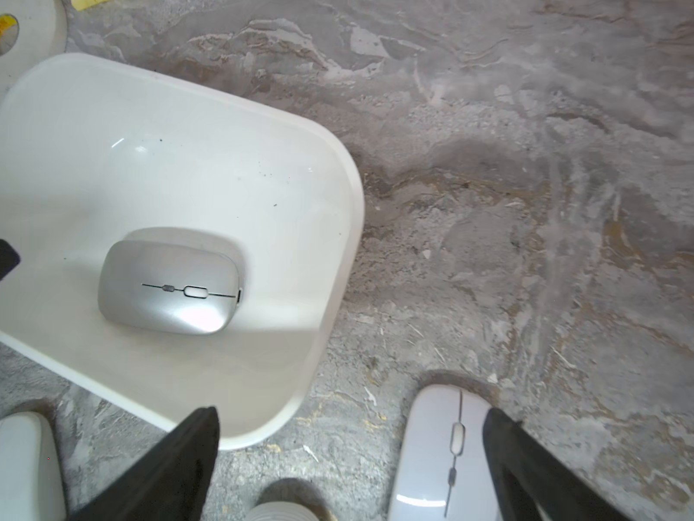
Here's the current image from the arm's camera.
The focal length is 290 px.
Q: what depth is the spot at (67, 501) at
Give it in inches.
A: 8.7
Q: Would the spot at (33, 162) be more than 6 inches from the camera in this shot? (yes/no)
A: yes
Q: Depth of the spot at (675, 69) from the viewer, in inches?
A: 7.6
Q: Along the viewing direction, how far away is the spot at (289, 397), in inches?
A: 5.7
